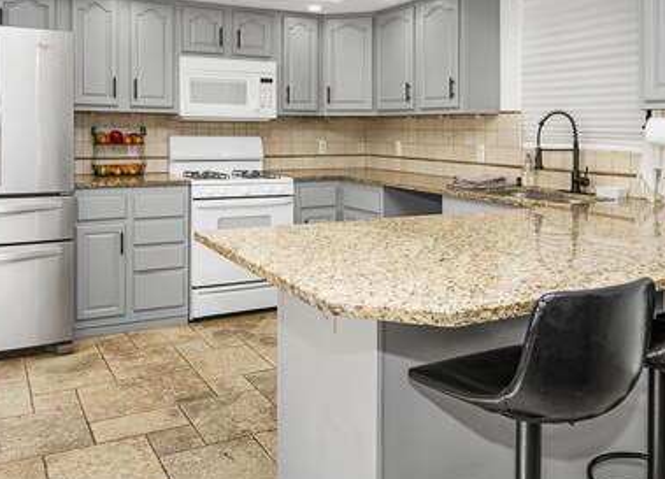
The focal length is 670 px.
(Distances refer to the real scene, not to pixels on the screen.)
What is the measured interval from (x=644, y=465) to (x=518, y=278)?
101cm

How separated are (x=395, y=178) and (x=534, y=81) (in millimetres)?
1260

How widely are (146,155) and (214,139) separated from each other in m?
0.56

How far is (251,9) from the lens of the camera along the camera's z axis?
4.90 meters

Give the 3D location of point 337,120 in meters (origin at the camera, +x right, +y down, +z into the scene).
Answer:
(0.04, -1.05, 5.87)

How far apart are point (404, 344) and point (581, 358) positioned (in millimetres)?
462

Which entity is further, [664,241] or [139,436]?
[139,436]

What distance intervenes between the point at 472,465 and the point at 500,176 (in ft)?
9.23

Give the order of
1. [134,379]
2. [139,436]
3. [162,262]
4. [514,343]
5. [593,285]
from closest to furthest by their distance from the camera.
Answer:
[593,285] < [514,343] < [139,436] < [134,379] < [162,262]

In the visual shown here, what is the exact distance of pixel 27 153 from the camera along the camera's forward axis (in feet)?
12.0

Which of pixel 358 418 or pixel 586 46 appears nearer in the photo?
pixel 358 418

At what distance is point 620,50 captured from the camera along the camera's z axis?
151 inches

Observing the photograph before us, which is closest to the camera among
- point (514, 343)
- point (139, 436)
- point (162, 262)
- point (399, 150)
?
point (514, 343)

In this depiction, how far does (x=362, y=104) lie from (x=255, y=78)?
2.96ft

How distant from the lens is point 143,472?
8.45 feet

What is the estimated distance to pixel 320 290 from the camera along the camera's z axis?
1499 mm

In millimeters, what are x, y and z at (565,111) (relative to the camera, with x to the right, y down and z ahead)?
(1430, -793, 4199)

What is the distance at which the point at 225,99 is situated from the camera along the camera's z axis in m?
4.78

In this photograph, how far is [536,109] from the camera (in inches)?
174

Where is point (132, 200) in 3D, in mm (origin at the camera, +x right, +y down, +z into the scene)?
(-1293, -250, 4247)

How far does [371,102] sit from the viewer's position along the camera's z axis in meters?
5.27

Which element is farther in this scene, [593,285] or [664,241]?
[664,241]

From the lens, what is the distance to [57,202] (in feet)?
12.4
